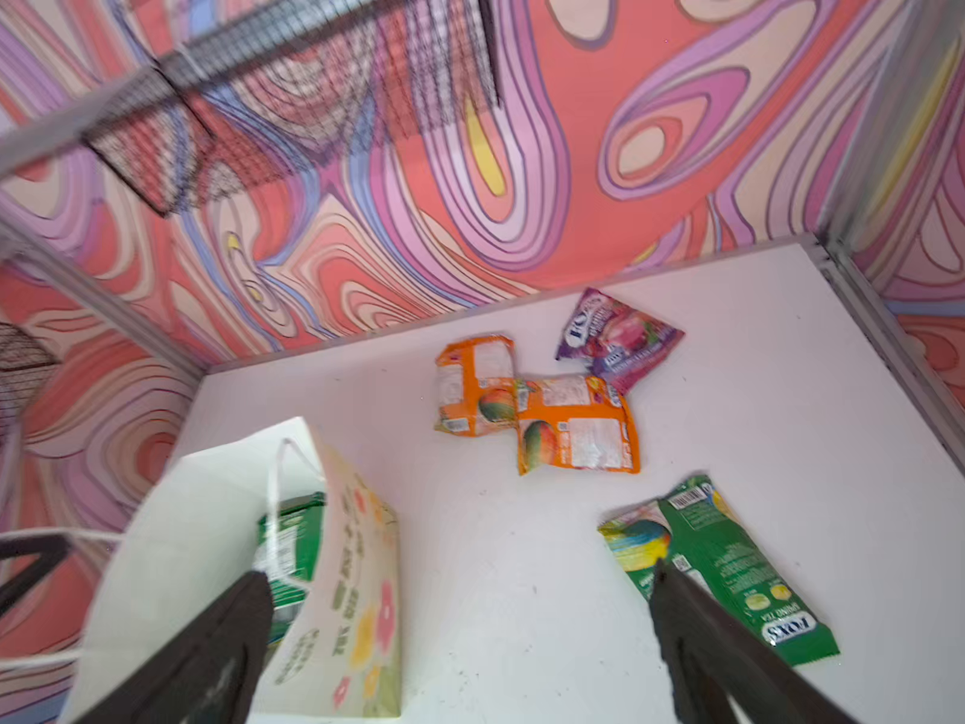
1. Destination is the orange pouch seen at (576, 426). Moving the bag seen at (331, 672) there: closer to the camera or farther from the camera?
Farther.
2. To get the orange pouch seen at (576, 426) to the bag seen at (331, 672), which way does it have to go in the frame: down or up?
Down.
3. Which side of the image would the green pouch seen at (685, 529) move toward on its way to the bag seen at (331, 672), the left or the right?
Left.
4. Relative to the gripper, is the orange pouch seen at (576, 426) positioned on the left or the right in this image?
Right.
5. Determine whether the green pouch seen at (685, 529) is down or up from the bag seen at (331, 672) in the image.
Up.
